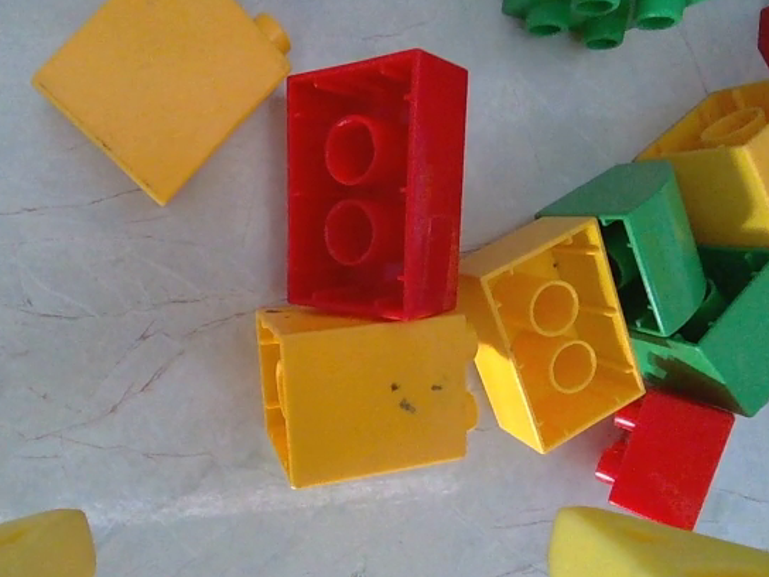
How far is the red two-stud brick seen at [375, 125] displaced sideways from the gripper fingers? Report lengths in cm. Leave out the unit. Use signs: + is left.
-1.1

How far is the green brick seen at [636, 205] displaced sideways from the gripper fingers? Report lengths in cm. Leave out the unit. Use signs: + is left.
-6.9

Which vertical adjustment, up or down in the camera picture, aims the jaws straight at the red two-stud brick seen at [375, 125]?
up

